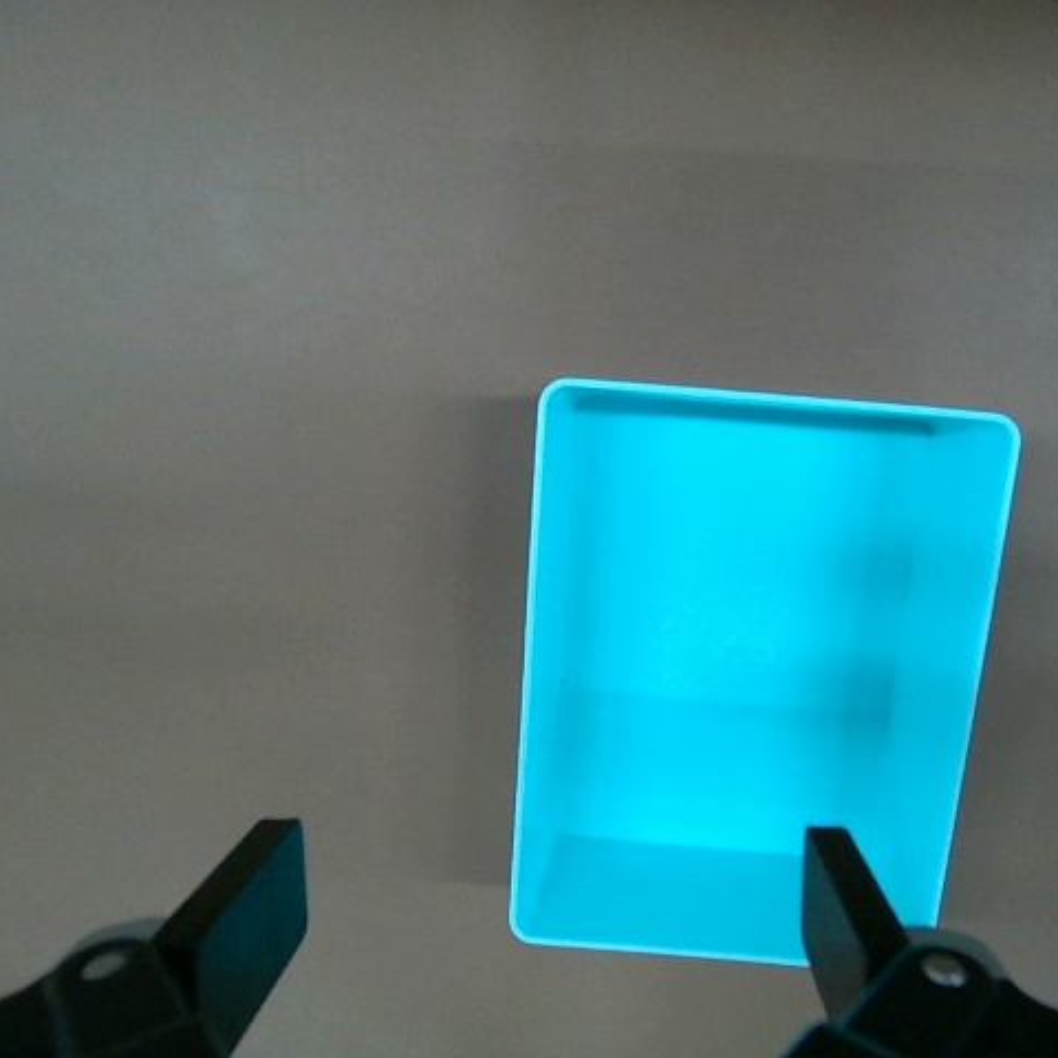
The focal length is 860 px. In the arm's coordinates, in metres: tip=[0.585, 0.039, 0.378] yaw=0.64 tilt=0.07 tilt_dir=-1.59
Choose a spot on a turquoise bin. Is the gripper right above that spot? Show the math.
Turquoise bin: pixel (768, 571)
Spot straight below the gripper: (621, 524)
Offset right in the image ≈ 0.092 m
Offset up in the image ≈ -0.031 m
Image right, in the arm's axes = (cos(yaw), sin(yaw)) = (cos(0.64), sin(0.64)) = (0.802, 0.597)
Image up, in the arm's axes = (-sin(yaw), cos(yaw)) = (-0.597, 0.802)
Move = offset right × image right + offset up × image up = 0.092 × (0.802, 0.597) + (-0.031) × (-0.597, 0.802) = (0.092, 0.030) m
Target = tip + move = (0.585, 0.039) + (0.092, 0.030) = (0.677, 0.069) m
Distance to move = √(0.092² + 0.030²) = 0.097 m
Lined up (within 0.02 m)? 0.097 ≥ 0.02, so no
